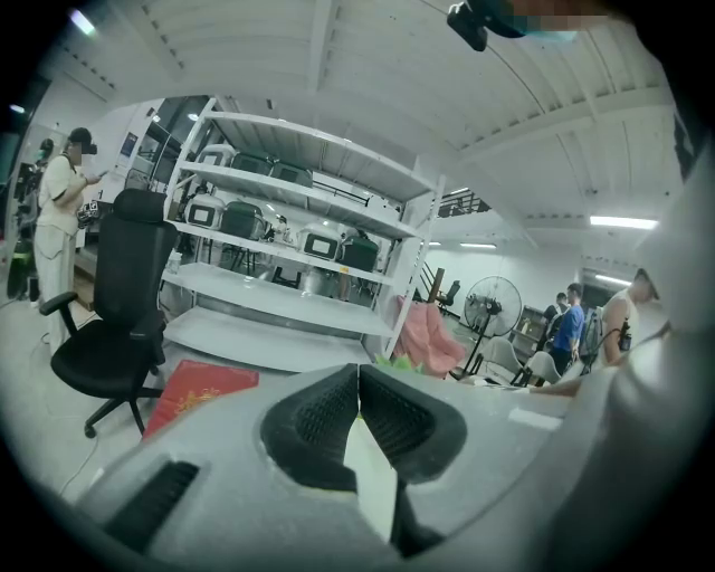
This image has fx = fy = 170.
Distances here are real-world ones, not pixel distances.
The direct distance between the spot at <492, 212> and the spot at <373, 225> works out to 428 cm.
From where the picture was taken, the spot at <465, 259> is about 494 cm away.
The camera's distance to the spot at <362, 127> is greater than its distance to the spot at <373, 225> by 25 cm.
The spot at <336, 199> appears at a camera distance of 104 cm.
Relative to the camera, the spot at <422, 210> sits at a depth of 159 cm.
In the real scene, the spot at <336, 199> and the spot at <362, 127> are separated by 150 cm, point to point.
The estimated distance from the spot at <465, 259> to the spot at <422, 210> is 438 cm.
